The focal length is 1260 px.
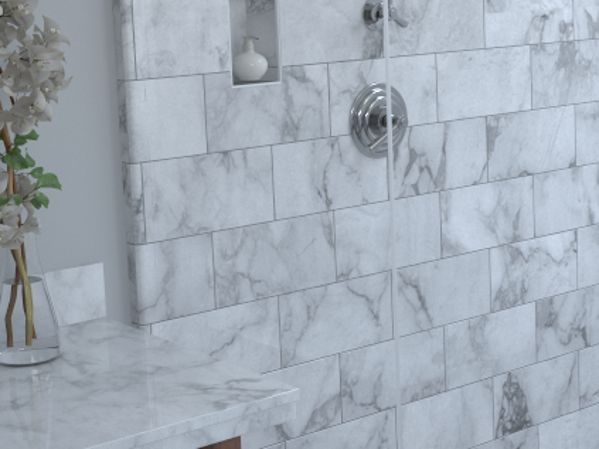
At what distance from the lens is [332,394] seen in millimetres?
4447

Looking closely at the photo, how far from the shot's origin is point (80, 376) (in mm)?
2097

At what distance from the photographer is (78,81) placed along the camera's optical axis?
7.84 feet

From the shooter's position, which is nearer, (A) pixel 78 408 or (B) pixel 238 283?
(A) pixel 78 408

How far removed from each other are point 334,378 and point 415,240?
0.58 metres

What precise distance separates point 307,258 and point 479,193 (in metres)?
0.67

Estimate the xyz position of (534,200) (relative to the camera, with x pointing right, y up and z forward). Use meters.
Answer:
(0.86, 0.09, 4.63)

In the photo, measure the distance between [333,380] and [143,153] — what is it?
2162 millimetres

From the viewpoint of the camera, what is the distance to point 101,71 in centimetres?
242

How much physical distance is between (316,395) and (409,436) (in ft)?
1.19

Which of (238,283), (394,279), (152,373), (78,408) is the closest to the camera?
(78,408)

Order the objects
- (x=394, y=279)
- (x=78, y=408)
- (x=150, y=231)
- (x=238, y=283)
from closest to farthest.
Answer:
(x=78, y=408), (x=150, y=231), (x=394, y=279), (x=238, y=283)

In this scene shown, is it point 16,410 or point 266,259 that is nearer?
point 16,410

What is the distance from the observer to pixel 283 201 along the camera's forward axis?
474 centimetres

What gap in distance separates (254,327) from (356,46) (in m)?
1.17

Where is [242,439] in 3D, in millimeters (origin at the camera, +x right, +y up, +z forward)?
(-206, -776, 4594)

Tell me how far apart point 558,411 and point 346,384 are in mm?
738

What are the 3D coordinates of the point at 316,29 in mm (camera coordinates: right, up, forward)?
(67, 775, 4947)

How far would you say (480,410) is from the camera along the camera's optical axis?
436 centimetres

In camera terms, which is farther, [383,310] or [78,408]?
[383,310]

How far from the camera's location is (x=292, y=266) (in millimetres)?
4642

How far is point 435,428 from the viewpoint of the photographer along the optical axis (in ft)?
14.2

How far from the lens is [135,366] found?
2.14m
